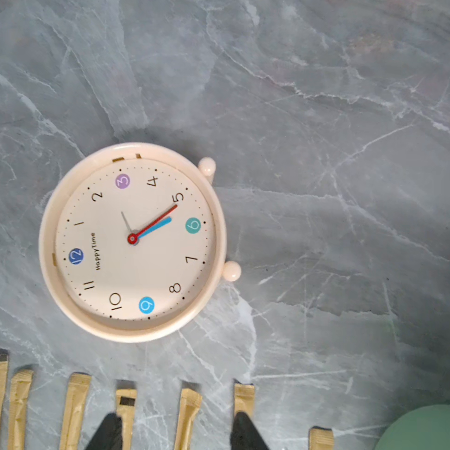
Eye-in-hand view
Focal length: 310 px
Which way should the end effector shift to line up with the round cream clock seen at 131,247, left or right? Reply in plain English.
Measured against the claw, the round cream clock seen at 131,247 lies left.

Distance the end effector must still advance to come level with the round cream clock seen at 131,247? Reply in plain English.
The forward offset of the round cream clock seen at 131,247 from the gripper's fingertips along the tool axis is 125 mm.

